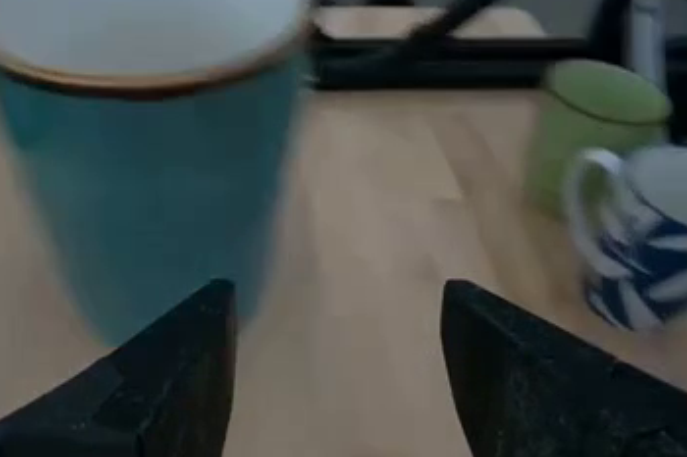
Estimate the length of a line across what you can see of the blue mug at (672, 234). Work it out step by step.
Physical size ≈ 10.8 cm
Edge pixels: (667, 145), (677, 315)
Apparent size = √((677 − 667)² + (315 − 145)²) = 170 px
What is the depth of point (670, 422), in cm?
6.1
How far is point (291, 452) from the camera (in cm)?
35.1
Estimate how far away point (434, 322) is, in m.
0.425
